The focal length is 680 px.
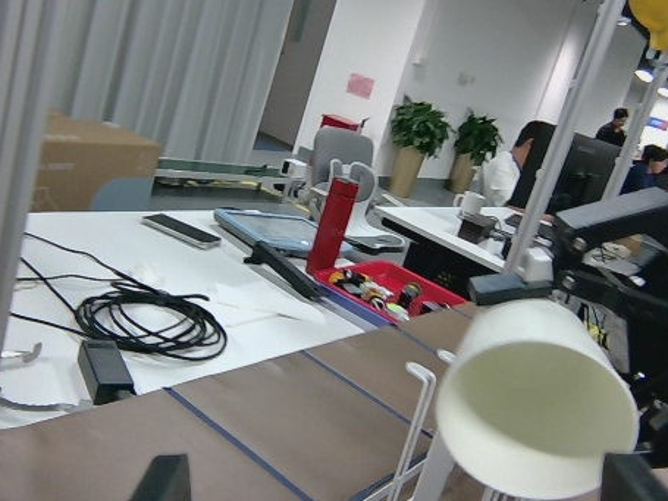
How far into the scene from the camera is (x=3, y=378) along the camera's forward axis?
82.0 centimetres

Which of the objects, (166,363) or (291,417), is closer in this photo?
(291,417)

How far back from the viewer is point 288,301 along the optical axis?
1.308 metres

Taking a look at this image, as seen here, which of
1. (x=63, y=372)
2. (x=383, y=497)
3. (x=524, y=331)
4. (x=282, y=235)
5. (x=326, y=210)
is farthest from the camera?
(x=282, y=235)

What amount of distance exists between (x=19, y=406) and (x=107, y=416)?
6.09 inches

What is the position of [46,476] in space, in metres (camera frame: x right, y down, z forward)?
(-0.241, 0.189, 0.584)

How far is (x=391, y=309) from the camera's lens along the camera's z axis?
4.455 feet

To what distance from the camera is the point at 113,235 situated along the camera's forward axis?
1.352 metres

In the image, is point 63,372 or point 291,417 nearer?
point 291,417

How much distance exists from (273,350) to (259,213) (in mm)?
651

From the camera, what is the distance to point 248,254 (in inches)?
58.59

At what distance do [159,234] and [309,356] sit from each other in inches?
24.42

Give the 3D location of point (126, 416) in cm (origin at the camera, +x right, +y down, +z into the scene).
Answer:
(-20.8, 16.7, 69.8)

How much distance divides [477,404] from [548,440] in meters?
0.036

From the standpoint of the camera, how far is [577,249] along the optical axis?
0.341m

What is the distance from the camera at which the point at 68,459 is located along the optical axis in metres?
0.612

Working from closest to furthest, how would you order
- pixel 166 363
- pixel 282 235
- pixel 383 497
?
pixel 383 497 → pixel 166 363 → pixel 282 235

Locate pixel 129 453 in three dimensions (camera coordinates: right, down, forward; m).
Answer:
(-0.190, 0.188, 0.647)

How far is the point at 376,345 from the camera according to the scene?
1.052m

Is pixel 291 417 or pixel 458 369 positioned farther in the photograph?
pixel 291 417

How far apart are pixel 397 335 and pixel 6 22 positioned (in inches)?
31.41

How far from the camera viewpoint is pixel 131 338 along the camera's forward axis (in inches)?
38.70

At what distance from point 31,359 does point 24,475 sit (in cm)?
32.5
